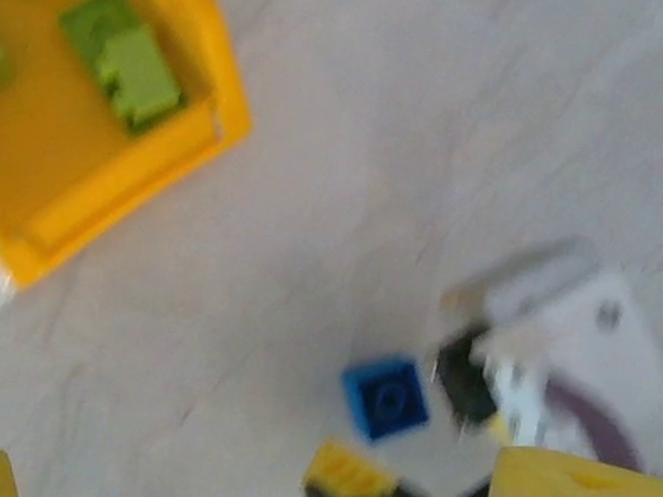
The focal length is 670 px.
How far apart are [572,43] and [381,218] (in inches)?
5.69

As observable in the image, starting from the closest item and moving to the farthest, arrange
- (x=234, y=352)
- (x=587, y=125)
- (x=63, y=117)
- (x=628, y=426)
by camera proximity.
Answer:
(x=628, y=426) → (x=63, y=117) → (x=234, y=352) → (x=587, y=125)

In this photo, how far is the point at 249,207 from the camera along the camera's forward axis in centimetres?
31.6

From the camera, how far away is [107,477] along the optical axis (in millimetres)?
296

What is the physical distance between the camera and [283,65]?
0.321 meters

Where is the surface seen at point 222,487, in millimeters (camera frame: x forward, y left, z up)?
(313, 52, -113)

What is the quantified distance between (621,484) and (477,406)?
4.13 inches

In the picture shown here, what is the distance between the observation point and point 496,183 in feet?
1.167

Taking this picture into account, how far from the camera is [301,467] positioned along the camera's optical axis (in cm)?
32.4

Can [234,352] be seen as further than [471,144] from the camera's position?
No

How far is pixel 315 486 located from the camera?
241mm

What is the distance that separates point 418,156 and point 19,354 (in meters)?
0.214

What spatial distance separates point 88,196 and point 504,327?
163 millimetres

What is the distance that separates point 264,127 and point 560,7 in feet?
0.578

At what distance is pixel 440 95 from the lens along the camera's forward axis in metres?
0.346

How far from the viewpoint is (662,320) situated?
387 millimetres

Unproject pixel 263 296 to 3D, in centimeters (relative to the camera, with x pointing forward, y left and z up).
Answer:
(31.8, 3.3, -2.3)

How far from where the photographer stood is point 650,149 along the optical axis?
15.12 inches

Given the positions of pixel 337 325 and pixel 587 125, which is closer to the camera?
pixel 337 325

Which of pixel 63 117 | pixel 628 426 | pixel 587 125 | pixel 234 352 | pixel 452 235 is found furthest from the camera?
pixel 587 125

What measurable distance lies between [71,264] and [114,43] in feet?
0.334

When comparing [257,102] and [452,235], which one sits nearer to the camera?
[257,102]

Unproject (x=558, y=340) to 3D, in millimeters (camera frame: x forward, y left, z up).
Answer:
(180, -58, -24)
